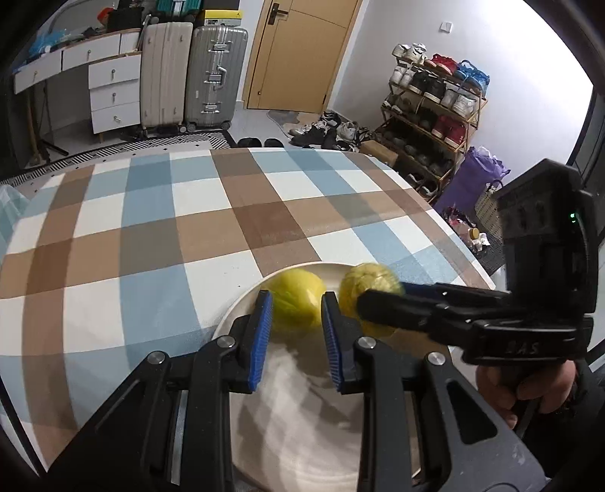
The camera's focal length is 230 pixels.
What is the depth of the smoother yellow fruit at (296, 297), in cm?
16.0
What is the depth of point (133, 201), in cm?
22.5
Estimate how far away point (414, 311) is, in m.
0.11
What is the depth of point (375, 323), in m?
0.13
